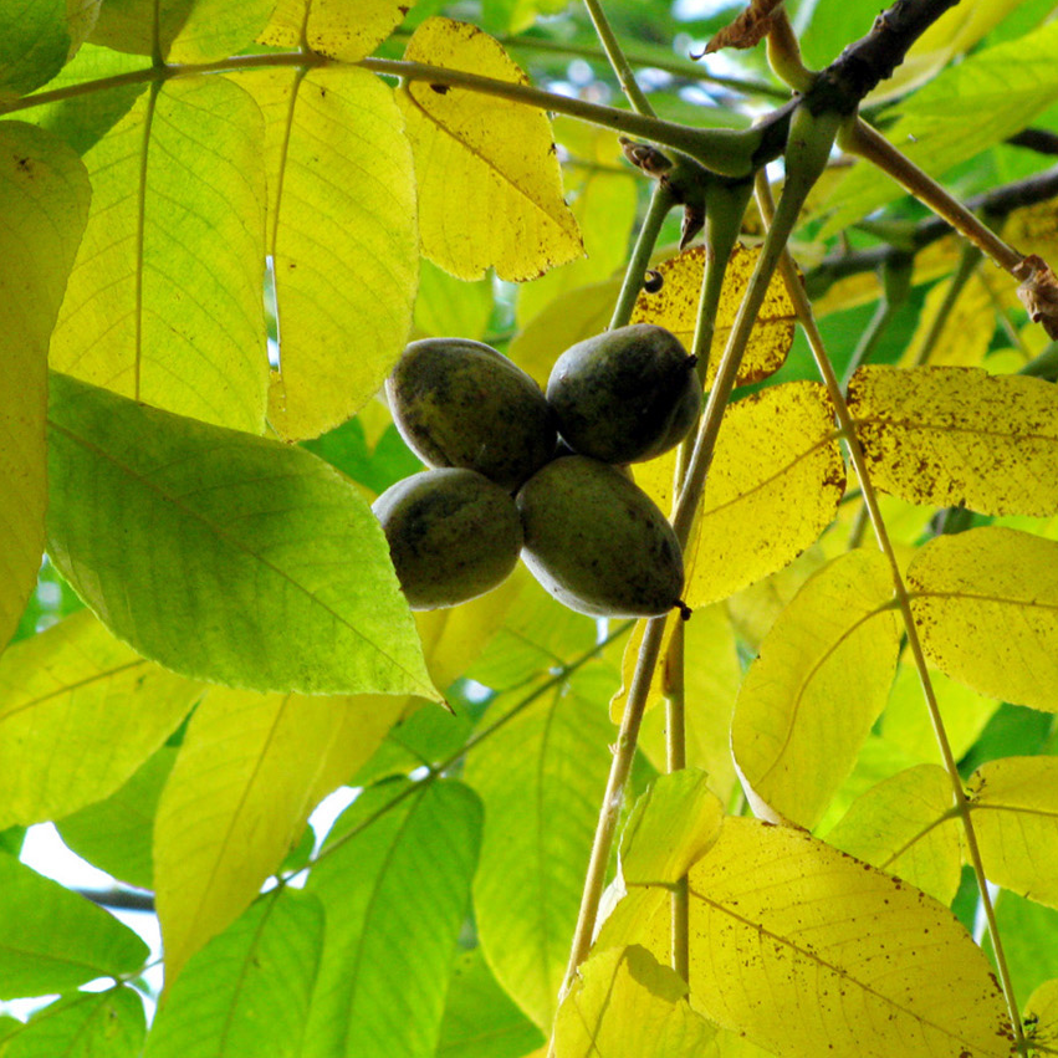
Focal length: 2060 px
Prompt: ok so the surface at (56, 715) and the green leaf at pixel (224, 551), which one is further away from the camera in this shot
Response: the surface at (56, 715)

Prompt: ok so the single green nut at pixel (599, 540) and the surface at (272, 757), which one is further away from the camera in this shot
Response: the surface at (272, 757)

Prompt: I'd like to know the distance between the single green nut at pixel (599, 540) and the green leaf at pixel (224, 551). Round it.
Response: 9 cm

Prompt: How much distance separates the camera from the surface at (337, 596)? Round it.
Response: 43 cm

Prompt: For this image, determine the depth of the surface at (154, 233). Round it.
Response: 51 cm

